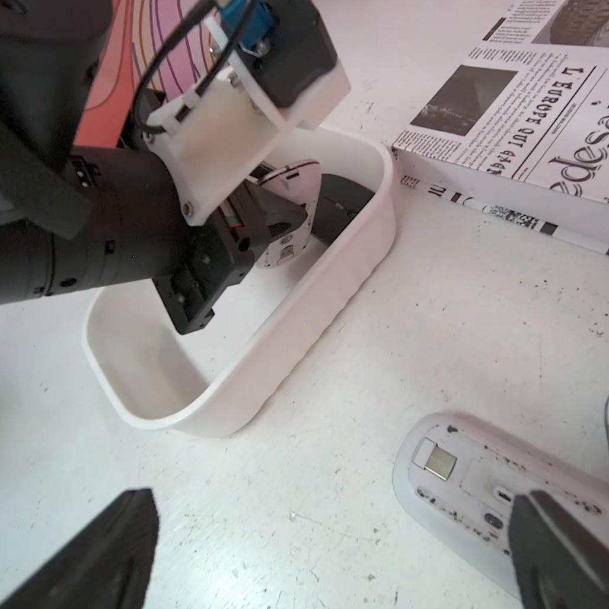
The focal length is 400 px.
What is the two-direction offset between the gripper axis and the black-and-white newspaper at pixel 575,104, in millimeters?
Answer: It's 165 millimeters to the right and 70 millimeters up.
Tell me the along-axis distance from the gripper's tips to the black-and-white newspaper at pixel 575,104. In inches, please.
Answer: Estimated 9.8 inches.
